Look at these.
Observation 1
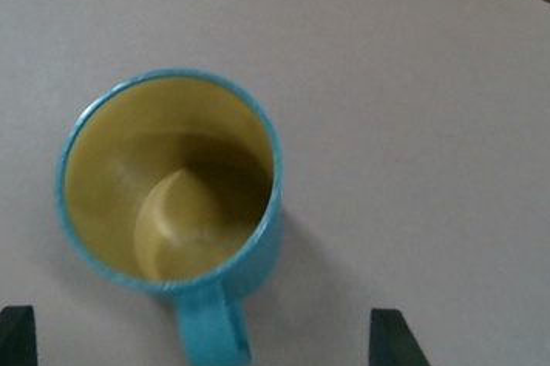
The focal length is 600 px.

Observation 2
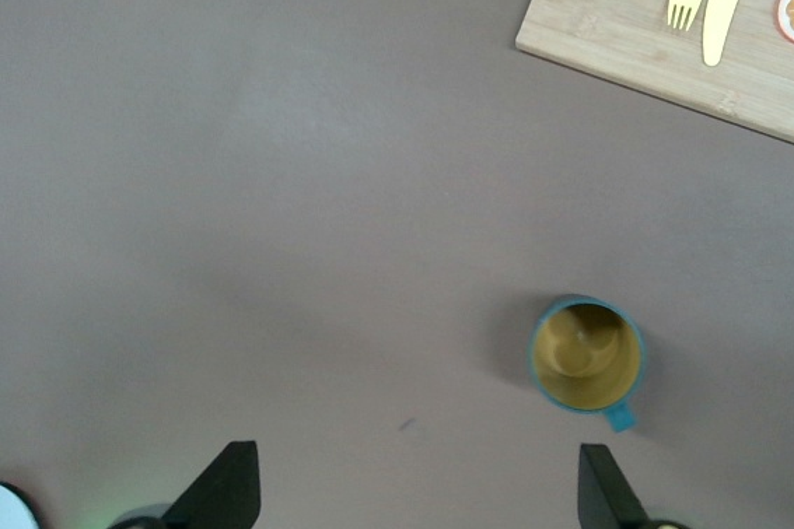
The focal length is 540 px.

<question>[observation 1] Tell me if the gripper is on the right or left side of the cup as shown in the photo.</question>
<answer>right</answer>
